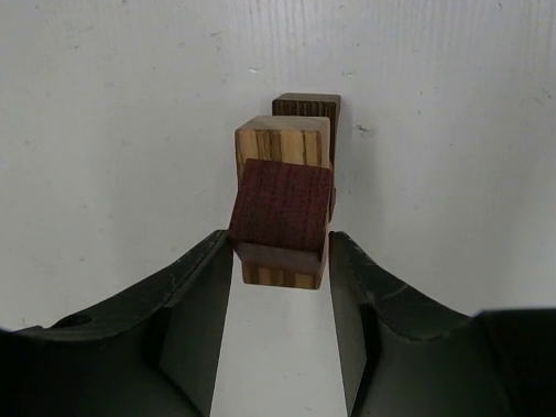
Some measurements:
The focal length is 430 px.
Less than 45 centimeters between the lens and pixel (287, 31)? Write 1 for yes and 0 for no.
1
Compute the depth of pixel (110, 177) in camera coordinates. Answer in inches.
Looks like 10.2 inches.
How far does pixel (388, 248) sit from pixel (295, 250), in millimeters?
I get 121 millimeters.
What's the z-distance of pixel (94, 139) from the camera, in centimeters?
25.2 centimeters from the camera.
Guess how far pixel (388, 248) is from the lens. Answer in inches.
It's about 9.5 inches away.
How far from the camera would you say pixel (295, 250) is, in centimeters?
Roughly 13.3 centimeters.
